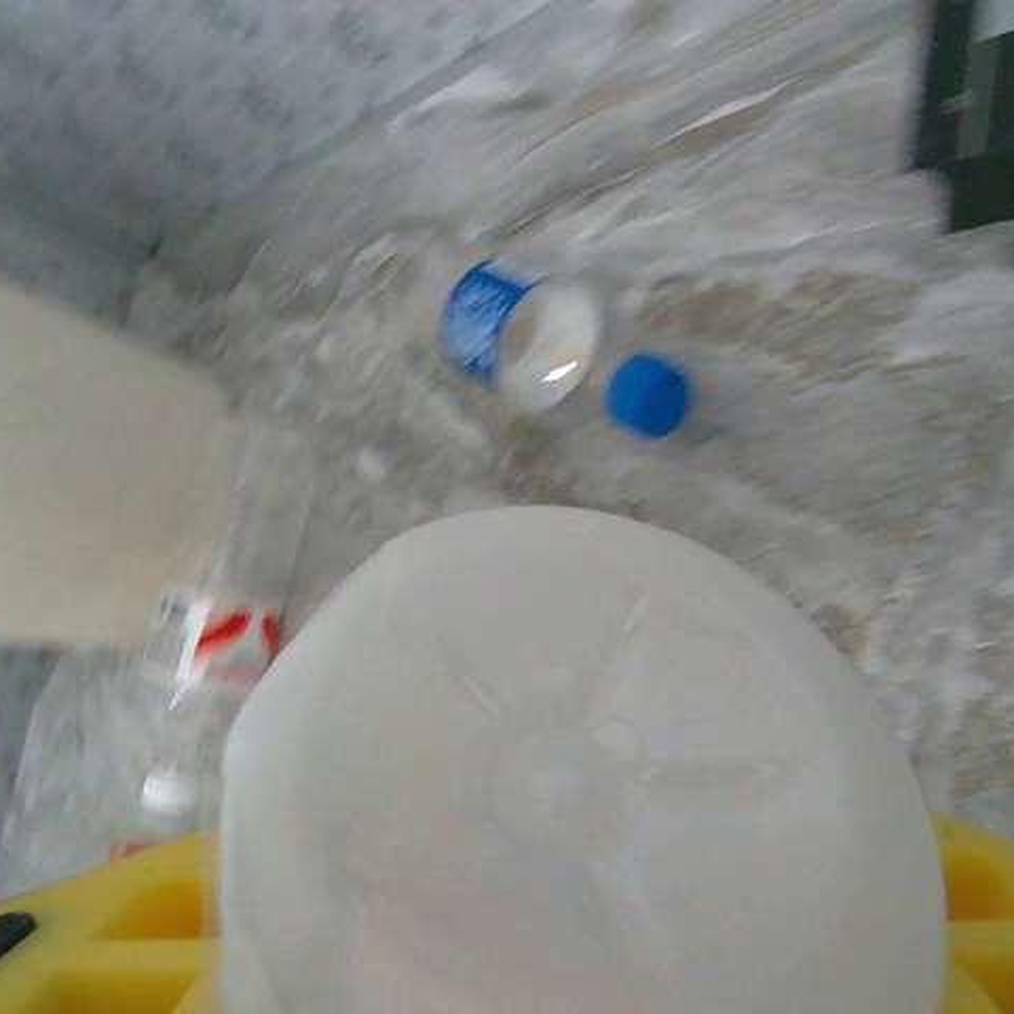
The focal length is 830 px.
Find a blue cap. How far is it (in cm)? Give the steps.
Position in the image: (649, 389)
Edge pixels: (612, 377), (686, 413)
Size in pixels = sqrt((686 - 612)^2 + (413 - 377)^2) = 82 px
True size: about 3.3 cm
Distance = focal length * true size / size in pixels = 830 * 3.3 / 82 = 33.4 cm
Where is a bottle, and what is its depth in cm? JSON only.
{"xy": [522, 332], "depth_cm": 33.8}
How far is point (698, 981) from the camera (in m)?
0.055
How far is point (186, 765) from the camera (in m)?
0.465
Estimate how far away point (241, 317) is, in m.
0.638
